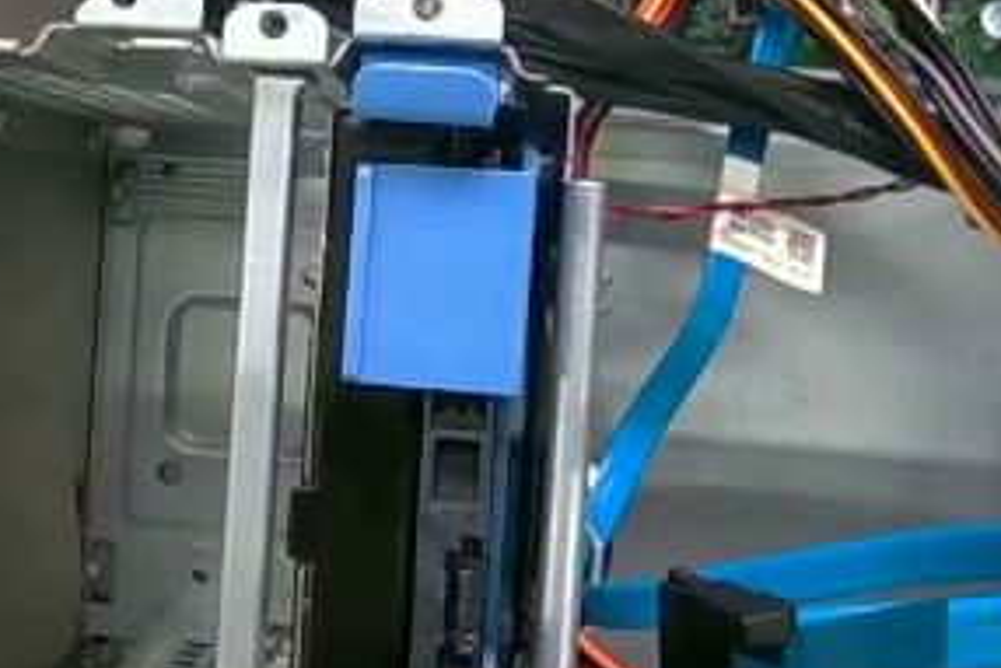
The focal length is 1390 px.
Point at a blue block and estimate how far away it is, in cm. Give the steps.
Location: (439, 239)
Edge pixels: (431, 391), (450, 168)
Apparent span = sqrt((450 - 431)^2 + (391 - 168)^2) = 224 px
True span ≈ 2.6 cm
Distance = focal length * true span / apparent span = 1390 * 2.6 / 224 = 16.1 cm
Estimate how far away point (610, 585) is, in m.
0.220
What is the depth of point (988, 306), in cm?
31.3
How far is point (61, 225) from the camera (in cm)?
28.8
